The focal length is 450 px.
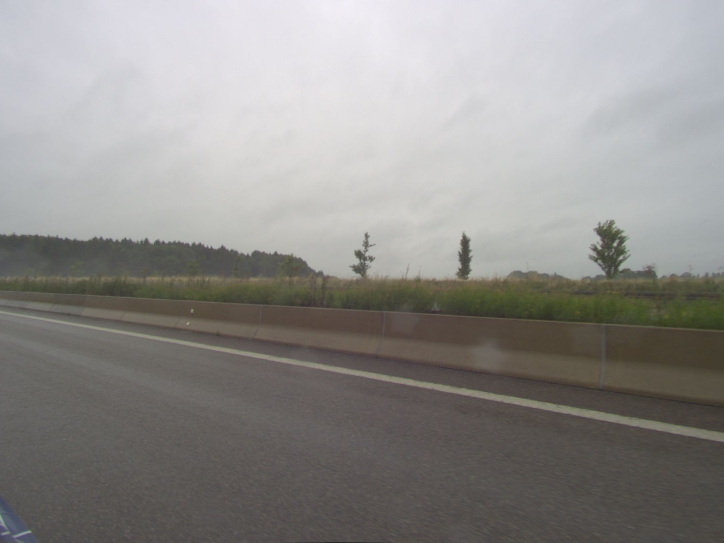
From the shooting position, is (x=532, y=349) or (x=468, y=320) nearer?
(x=532, y=349)

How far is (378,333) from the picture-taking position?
8.18m

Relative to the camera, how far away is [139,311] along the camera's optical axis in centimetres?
1396

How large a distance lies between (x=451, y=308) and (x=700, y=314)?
371 centimetres

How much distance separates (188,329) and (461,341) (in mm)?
7796

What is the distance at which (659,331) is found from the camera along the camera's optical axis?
5.60m

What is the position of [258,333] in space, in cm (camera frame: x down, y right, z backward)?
(135, -235, -1010)

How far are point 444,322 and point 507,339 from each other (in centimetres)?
103

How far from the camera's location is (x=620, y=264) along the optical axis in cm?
2828

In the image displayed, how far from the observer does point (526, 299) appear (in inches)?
274

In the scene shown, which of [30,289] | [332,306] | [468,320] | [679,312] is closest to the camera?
[679,312]

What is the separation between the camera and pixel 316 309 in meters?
10.0

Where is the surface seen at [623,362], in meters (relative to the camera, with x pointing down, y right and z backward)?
(1.10, 3.25, -5.77)

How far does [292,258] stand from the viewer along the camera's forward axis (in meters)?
47.6

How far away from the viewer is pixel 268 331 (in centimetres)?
999

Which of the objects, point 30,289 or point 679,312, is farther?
point 30,289

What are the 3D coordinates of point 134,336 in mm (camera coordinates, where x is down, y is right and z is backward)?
(1624, -5868, -11402)

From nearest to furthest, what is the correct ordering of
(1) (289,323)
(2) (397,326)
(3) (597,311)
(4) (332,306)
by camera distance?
(3) (597,311), (2) (397,326), (1) (289,323), (4) (332,306)

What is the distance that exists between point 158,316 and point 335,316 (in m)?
6.95

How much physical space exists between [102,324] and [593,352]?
1454 centimetres

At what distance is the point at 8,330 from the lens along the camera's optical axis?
42.0 feet

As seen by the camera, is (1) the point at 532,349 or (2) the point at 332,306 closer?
(1) the point at 532,349

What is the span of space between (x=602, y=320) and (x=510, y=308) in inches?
48.4
